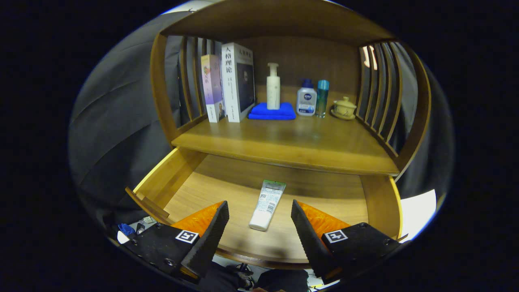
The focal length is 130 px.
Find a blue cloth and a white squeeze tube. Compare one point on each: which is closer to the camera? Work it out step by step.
Blue cloth: at (260, 114), depth ≈ 35.9 cm
White squeeze tube: at (273, 187), depth ≈ 28.2 cm
Depths: 28.2 < 35.9
Closer: white squeeze tube
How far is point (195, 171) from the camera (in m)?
0.348
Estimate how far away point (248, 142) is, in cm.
26.2
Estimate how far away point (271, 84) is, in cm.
34.7
